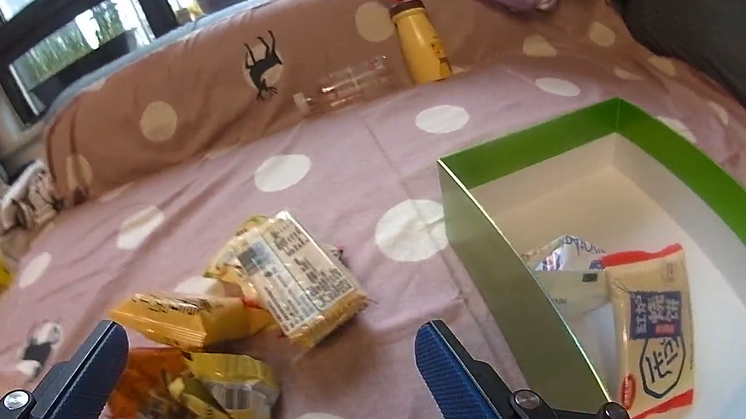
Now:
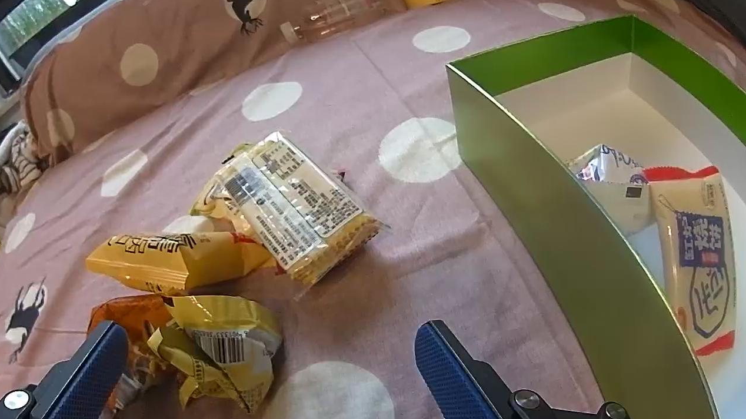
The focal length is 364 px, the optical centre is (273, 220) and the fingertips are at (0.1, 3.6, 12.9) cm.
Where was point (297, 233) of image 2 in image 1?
[298, 304]
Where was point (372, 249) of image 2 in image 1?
[362, 320]
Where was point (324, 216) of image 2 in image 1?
[322, 291]
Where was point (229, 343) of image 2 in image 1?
[237, 394]
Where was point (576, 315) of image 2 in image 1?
[534, 382]
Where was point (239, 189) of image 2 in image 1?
[250, 261]
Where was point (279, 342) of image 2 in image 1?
[277, 394]
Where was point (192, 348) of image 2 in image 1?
[204, 395]
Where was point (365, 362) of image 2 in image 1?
[349, 415]
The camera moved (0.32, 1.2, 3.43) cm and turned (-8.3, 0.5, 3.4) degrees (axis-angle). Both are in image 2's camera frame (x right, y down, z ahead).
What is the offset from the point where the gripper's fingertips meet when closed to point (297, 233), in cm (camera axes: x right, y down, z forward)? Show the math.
In image 1: (298, 304)
Lens distortion: too large to triangulate
Depth ≈ 19.2 cm
Right of the camera = (x − centre x) × depth / focal length = (297 − 273) × 19.2 / 364 = 1.3 cm
Down from the camera = (y − centre y) × depth / focal length = (233 − 220) × 19.2 / 364 = 0.7 cm
Offset = (right, down, depth) − fingertips = (1.3, 0.7, 19.2) − (0.1, 3.6, 12.9) = (1.2, -2.9, 6.3) cm
Would closing now pinch that exact spot? no
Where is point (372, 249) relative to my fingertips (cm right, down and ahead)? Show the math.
In image 1: (362, 320)
Lens distortion: too large to triangulate
Depth ≈ 20.6 cm
Right of the camera = (x − centre x) × depth / focal length = (372 − 273) × 20.6 / 364 = 5.6 cm
Down from the camera = (y − centre y) × depth / focal length = (249 − 220) × 20.6 / 364 = 1.6 cm
Offset = (right, down, depth) − fingertips = (5.6, 1.6, 20.6) − (0.1, 3.6, 12.9) = (5.5, -2.0, 7.7) cm
Would closing now pinch that exact spot? no
